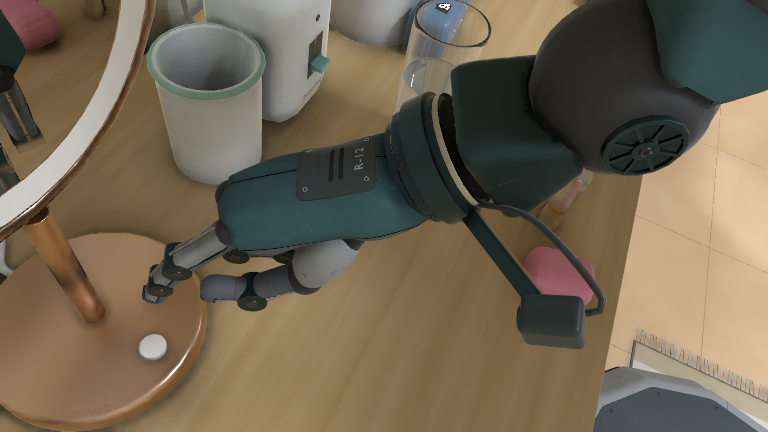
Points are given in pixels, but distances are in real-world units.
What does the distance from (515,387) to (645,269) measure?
1.226m

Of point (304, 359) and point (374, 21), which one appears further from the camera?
point (374, 21)

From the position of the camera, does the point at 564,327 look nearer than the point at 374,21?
Yes

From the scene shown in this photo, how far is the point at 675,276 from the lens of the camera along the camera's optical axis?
58.96 inches

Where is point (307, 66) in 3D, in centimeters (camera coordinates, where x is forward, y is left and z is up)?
(50.4, 7.0, 13.7)

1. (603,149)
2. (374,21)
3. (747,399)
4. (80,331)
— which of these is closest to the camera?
(603,149)

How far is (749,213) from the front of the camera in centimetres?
168.9

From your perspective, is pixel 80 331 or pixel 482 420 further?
pixel 482 420

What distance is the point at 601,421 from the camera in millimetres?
956

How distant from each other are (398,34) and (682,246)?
4.193ft

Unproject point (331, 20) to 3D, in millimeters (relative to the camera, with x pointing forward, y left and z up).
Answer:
(655, 63, 233)

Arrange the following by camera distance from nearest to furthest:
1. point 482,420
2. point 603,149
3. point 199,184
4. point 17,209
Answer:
point 603,149 < point 17,209 < point 482,420 < point 199,184

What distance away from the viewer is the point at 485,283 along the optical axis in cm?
48.2

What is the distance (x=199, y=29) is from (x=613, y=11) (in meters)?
0.349

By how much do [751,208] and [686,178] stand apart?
21.0 centimetres

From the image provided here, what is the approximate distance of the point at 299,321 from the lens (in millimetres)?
434

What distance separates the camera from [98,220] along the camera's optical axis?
17.98 inches

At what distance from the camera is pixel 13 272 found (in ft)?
1.315

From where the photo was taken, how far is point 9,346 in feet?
1.207

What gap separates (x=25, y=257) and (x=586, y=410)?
453 millimetres

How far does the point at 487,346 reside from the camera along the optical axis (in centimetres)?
44.7

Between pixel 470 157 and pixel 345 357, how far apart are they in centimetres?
24.5

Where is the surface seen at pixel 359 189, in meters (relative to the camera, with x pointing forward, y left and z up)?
(0.257, 0.011, 0.012)
